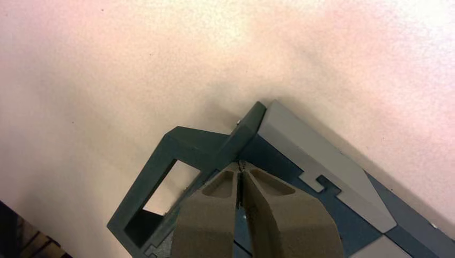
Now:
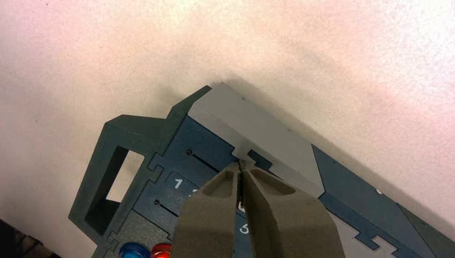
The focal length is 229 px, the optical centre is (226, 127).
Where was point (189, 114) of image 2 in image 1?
[259, 133]
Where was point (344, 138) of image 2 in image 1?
[396, 165]
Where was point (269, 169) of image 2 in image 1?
[337, 195]
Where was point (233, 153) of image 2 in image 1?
[300, 176]
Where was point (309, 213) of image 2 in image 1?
on the gripper
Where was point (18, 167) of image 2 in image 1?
[47, 166]
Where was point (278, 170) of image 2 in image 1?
[348, 198]
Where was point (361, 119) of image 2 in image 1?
[417, 147]
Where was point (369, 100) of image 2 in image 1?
[428, 129]
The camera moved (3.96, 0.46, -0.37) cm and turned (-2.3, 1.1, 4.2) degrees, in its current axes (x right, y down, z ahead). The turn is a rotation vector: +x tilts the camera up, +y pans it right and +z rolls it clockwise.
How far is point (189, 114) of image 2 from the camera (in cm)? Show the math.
In image 1: (259, 133)
Lens distortion: small
Without the rotation = (259, 133) rotated by (2.3, -1.1, -4.2) degrees = (255, 122)
Disparity in x = 255 − 189 = 66 px
Pixels from centre = 255 − 226 = 29 px
Depth = (focal length × move right − pixels from centre × move ahead) ÷ disparity = (229 × 3.96 − 29 × (-0.37)) ÷ 66 = (906.84 − (-10.73)) ÷ 66 = 917.57 ÷ 66 = 13.9 cm
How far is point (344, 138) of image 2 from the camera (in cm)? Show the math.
In image 1: (396, 165)
Lens distortion: small
Without the rotation = (396, 165) rotated by (2.3, -1.1, -4.2) degrees = (390, 143)
Disparity in x = 390 − 344 = 46 px
Pixels from centre = 390 − 226 = 164 px
Depth = (focal length × move right − pixels from centre × move ahead) ÷ disparity = (229 × 3.96 − 164 × (-0.37)) ÷ 46 = (906.84 − (-60.68)) ÷ 46 = 967.52 ÷ 46 = 21.0 cm
